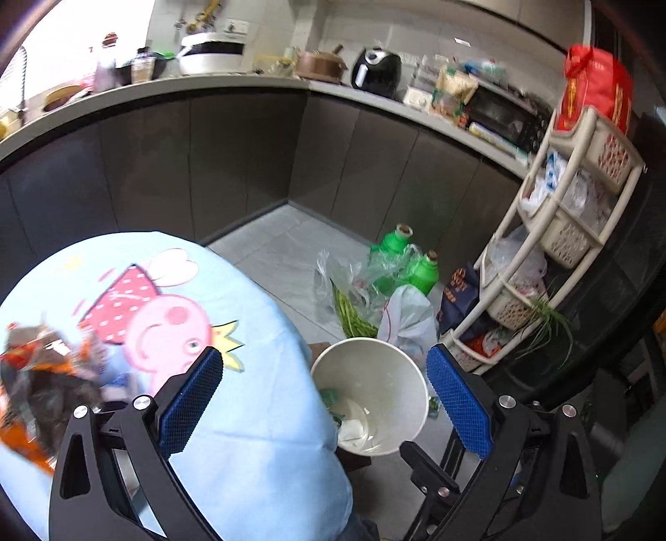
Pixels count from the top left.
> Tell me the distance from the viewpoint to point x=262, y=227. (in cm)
136.2 cm.
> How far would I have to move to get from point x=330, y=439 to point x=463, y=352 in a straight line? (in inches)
30.4 in.
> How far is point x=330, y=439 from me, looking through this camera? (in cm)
21.5 cm.
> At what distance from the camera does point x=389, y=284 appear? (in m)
0.905 m.
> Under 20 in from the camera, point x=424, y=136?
No.
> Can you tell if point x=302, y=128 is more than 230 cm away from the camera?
No.
